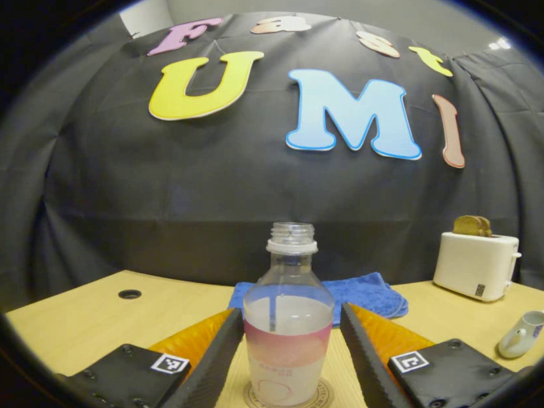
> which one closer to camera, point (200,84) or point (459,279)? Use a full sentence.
Between point (459,279) and point (200,84), the nearer to the camera turns out to be point (459,279).
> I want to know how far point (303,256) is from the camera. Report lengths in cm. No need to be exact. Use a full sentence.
Measured from the camera, point (303,256) is 13 centimeters away.
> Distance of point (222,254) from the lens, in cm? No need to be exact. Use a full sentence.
The scene depth at point (222,254) is 44 centimeters.
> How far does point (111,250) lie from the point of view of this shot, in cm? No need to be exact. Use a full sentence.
In this image, the depth of point (111,250) is roughly 43 centimeters.
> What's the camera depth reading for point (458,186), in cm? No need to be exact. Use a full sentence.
Point (458,186) appears at a camera distance of 45 centimeters.
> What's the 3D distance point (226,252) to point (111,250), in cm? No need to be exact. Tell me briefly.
Straight-line distance, point (226,252) to point (111,250): 34 centimeters.
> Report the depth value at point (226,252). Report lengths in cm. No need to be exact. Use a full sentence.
The scene depth at point (226,252) is 44 centimeters.
